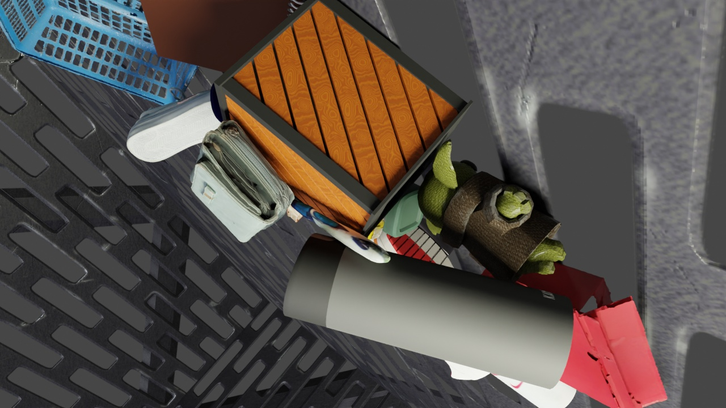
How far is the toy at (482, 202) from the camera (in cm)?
51.6
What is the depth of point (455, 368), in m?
0.645
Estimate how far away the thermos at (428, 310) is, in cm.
47.3
